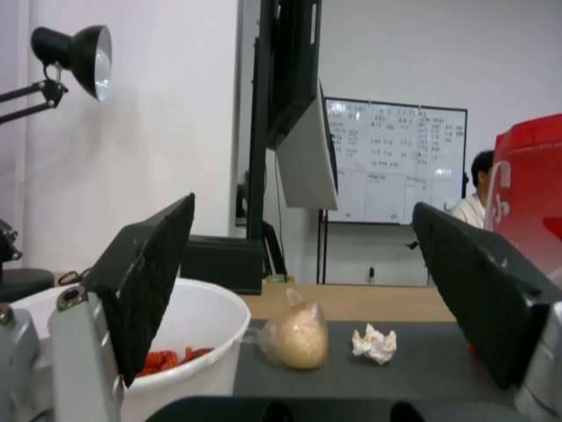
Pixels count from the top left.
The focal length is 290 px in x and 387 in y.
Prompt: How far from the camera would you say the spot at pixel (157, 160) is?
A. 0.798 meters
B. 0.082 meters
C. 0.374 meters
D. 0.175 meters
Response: A

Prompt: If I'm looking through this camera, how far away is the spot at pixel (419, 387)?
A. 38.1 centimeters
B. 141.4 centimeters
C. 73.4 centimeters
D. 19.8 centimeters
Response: A

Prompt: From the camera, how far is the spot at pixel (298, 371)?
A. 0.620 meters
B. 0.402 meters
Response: B

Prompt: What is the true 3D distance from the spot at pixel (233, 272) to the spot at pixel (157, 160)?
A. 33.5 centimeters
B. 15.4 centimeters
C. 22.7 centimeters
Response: A

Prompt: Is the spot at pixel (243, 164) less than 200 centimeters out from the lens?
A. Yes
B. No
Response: B

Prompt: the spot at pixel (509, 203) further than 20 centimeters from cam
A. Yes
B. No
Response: A

